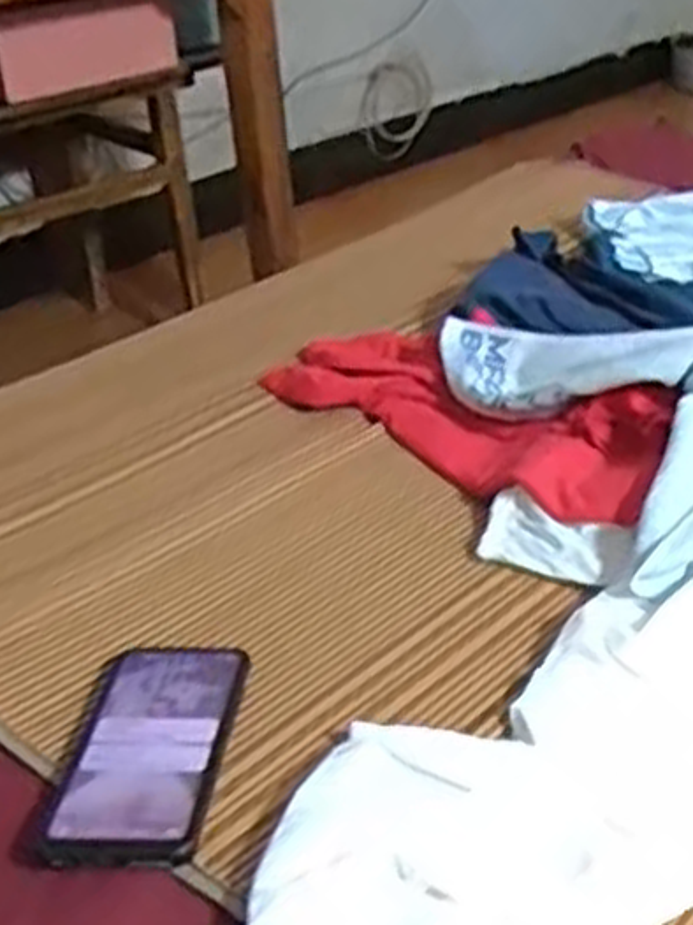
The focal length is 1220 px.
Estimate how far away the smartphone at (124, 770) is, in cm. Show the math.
Edges: (172, 647), (104, 865)
Actual span parallel to the image plane ≈ 12.2 cm
Span in the image = √((172 − 104)² + (865 − 647)²) = 228 px
Depth = focal length × actual span / span in the image = 1220 × 12.2 / 228 = 65.3 cm
